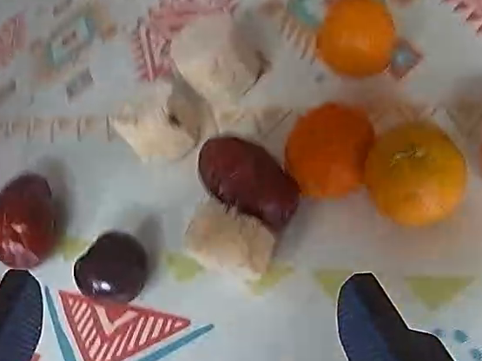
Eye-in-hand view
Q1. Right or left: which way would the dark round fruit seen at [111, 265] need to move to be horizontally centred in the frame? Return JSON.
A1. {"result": "right"}

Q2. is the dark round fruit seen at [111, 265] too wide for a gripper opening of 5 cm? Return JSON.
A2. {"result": false}

